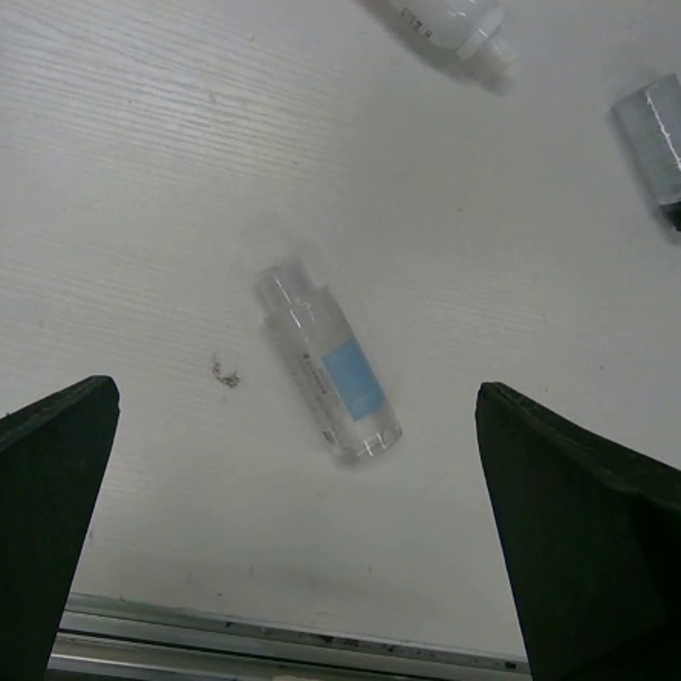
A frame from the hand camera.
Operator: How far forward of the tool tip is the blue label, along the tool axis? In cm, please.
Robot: 9.8
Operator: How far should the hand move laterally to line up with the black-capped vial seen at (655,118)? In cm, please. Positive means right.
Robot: 20.5
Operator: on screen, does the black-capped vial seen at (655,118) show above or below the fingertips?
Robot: above
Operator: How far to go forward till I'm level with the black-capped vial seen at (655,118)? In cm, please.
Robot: 23.5
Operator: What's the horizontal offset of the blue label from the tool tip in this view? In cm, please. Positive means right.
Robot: 2.3
